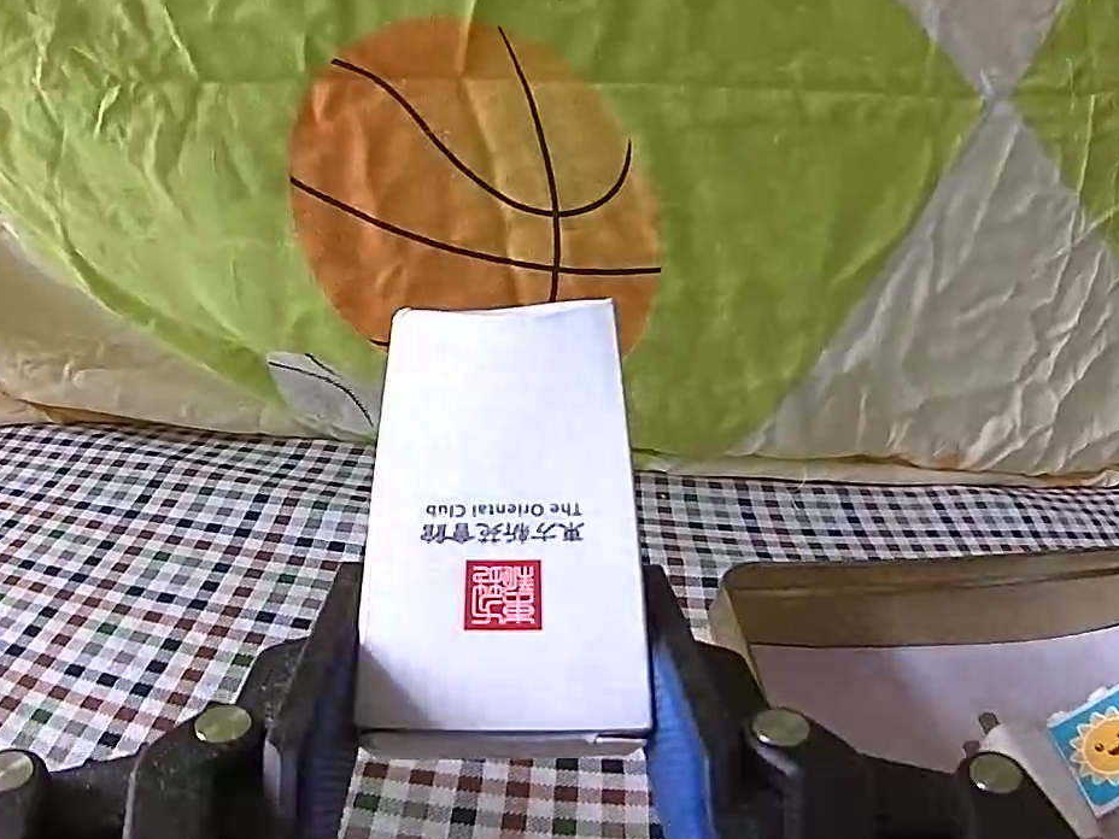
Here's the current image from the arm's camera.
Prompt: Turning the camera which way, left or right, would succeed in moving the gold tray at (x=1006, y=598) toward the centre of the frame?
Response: right

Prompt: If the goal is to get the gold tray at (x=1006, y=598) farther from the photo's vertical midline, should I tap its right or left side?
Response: left

